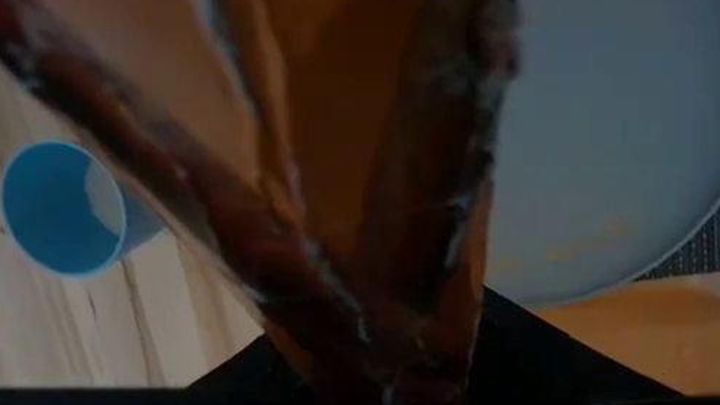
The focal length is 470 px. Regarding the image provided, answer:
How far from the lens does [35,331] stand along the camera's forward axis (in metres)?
0.394

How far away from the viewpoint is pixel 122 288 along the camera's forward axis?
1.229 feet

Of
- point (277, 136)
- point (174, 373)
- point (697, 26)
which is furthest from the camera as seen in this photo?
point (174, 373)

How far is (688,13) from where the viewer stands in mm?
276

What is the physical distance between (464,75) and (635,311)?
303mm

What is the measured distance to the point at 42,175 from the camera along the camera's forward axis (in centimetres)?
28.1

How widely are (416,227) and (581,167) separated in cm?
27.8

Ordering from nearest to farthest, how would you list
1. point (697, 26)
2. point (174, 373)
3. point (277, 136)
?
point (277, 136)
point (697, 26)
point (174, 373)

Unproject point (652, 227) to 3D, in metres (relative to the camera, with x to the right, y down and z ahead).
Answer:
(0.186, 0.016, 0.294)

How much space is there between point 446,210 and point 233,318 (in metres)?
0.336

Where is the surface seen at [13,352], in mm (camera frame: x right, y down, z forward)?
(-301, 130, 401)

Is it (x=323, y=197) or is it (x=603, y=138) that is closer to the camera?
(x=323, y=197)

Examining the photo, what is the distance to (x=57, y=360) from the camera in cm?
39.6

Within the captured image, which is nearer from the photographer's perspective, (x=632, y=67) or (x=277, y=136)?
(x=277, y=136)

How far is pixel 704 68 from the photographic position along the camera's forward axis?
278mm

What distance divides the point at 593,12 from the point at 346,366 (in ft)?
0.969

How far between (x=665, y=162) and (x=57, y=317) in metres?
0.472

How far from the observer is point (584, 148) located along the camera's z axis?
0.299 metres

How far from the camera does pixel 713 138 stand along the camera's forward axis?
0.921 ft

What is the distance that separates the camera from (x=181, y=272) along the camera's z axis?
36.4 centimetres

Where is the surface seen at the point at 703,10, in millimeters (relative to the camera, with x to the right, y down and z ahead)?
(200, -112, 274)

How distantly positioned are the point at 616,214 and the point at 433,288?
283 mm
